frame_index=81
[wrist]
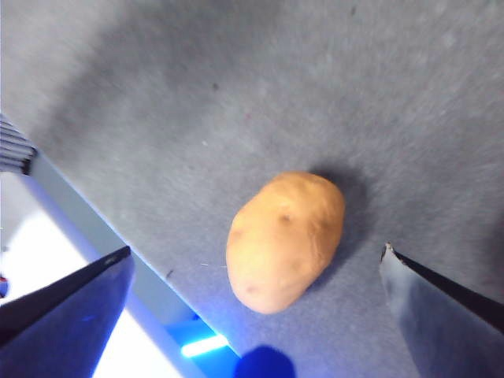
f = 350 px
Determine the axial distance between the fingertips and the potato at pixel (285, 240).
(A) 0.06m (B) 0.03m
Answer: A
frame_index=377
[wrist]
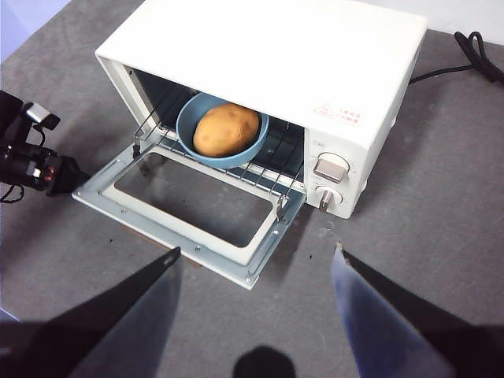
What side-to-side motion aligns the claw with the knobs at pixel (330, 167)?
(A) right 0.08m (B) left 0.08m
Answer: A
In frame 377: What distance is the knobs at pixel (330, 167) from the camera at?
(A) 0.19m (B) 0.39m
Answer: B
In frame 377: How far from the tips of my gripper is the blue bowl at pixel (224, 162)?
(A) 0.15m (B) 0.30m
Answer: B
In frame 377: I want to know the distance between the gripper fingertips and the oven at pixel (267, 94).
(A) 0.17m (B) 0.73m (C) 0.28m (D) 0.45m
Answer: C
